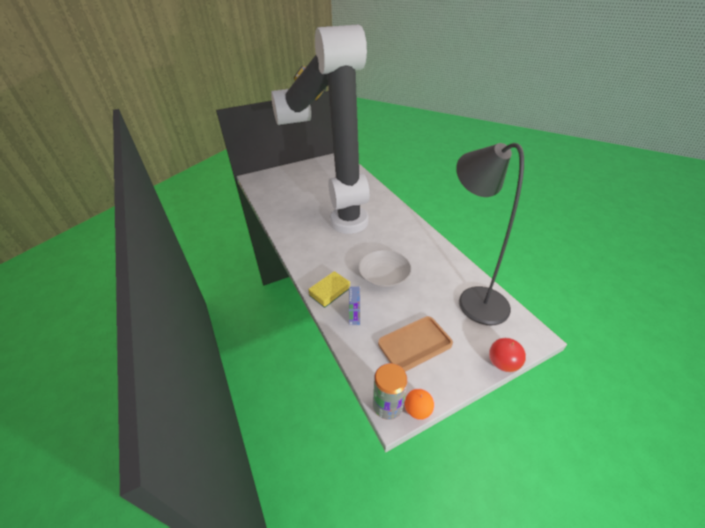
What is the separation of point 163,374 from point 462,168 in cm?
73.6

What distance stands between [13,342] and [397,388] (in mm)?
2074

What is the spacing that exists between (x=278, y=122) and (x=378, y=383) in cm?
92.1

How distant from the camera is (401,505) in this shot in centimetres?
121.7

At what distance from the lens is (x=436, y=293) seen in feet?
3.326

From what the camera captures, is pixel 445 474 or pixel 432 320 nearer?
pixel 432 320

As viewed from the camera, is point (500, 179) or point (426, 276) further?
point (426, 276)

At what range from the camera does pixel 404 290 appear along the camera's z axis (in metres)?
1.023

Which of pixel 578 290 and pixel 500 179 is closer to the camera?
pixel 500 179

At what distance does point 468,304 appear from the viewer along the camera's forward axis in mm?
957

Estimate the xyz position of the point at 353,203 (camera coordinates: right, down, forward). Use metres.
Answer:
(0.004, -0.201, 1.167)

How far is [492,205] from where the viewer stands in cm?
258.6

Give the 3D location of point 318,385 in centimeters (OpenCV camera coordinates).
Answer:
(-15.0, 53.7, 155.3)

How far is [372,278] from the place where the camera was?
105.6cm

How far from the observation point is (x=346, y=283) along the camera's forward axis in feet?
3.298

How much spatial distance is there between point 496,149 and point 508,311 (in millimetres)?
433

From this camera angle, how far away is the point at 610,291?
6.364ft

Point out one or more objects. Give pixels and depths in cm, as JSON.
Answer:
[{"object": "bowl", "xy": [385, 267], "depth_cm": 109.0}, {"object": "box", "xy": [354, 305], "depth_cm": 89.8}, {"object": "tray", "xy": [415, 343], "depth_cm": 88.4}, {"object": "sponge", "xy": [329, 289], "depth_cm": 99.1}]
